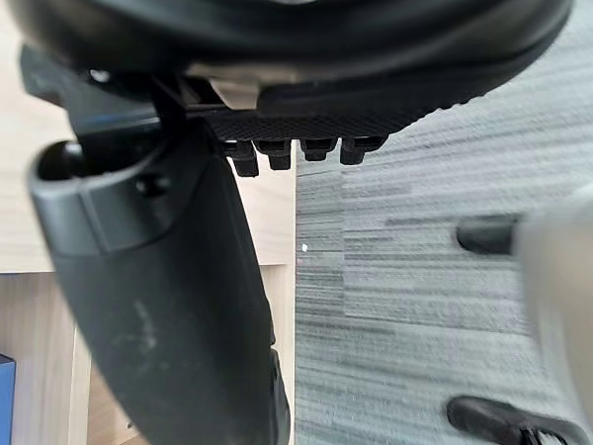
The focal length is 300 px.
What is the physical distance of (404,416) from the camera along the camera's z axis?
1.813 feet

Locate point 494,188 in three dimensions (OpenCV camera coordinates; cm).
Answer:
(34.6, -6.0, 51.3)

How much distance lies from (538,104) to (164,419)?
2.157 ft

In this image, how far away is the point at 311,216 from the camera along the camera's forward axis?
68.2 centimetres

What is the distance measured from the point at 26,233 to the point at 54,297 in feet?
0.331

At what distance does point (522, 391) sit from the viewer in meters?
0.469

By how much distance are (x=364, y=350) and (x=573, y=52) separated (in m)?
0.641

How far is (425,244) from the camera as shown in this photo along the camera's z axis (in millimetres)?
560

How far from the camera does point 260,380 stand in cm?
7.4

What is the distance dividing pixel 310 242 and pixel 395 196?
21.1cm

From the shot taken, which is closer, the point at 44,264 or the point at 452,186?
the point at 44,264

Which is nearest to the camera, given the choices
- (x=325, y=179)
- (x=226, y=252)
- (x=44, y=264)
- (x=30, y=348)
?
(x=226, y=252)

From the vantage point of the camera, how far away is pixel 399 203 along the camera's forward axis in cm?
58.9

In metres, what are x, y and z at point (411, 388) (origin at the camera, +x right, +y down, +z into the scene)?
(0.214, 0.307, 0.551)

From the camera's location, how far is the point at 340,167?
2.160 feet

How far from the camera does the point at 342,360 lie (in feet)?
2.033

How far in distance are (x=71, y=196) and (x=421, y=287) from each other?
59.2 centimetres

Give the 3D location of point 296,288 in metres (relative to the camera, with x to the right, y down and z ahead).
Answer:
(-0.001, 0.150, 0.686)

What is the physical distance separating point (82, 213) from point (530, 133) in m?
0.638

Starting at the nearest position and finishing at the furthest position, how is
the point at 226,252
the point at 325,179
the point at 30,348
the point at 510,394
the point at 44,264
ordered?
1. the point at 226,252
2. the point at 44,264
3. the point at 30,348
4. the point at 510,394
5. the point at 325,179

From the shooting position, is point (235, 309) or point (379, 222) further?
point (379, 222)

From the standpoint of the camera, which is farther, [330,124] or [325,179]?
[325,179]

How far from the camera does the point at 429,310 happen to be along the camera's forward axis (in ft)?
1.793
